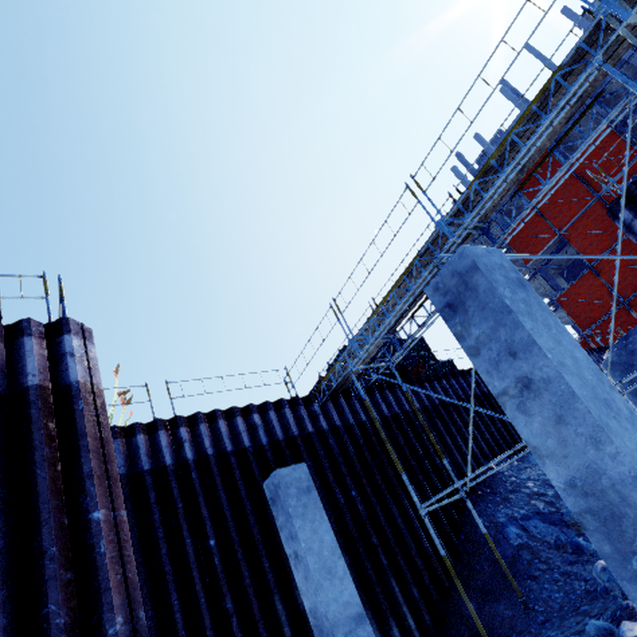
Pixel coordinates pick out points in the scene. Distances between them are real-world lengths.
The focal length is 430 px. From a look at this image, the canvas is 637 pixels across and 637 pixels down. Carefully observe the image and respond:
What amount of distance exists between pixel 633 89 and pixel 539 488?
11.2 meters

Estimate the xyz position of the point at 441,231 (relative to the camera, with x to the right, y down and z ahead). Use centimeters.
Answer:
(258, -176, 893)

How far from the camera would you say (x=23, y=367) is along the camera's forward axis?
633 centimetres

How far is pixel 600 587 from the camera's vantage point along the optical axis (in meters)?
7.95

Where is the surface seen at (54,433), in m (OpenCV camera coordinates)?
(-3.59, 1.60, 5.97)

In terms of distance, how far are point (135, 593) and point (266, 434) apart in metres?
6.70

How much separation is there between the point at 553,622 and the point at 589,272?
1343 inches

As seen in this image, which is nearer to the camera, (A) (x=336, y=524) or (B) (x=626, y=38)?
(B) (x=626, y=38)

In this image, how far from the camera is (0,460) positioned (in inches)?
214

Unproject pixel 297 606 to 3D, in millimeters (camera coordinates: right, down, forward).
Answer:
(-442, 6418, 9168)

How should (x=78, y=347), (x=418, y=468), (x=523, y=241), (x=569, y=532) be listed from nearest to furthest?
1. (x=78, y=347)
2. (x=569, y=532)
3. (x=418, y=468)
4. (x=523, y=241)

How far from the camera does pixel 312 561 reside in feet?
20.9

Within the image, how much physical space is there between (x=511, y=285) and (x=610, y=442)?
59.4 inches

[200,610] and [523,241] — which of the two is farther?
[523,241]

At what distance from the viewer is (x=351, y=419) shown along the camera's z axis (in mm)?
13240

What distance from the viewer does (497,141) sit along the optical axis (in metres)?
49.0

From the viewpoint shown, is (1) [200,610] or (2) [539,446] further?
(1) [200,610]

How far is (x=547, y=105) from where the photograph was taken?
7.55 meters

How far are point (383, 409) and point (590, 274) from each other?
30236mm

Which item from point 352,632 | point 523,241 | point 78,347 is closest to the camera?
point 352,632

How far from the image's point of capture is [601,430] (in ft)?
9.53

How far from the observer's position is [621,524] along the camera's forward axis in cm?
279

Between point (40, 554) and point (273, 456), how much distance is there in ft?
22.5
